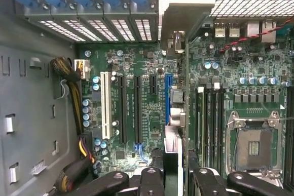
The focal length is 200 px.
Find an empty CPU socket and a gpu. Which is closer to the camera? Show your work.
Empty CPU socket: at (253, 145), depth ≈ 27.1 cm
Gpu: at (174, 174), depth ≈ 12.2 cm
Comparison: 12.2 < 27.1
Closer: gpu
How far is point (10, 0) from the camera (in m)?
0.146
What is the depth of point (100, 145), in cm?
26.5
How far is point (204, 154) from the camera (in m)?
0.269
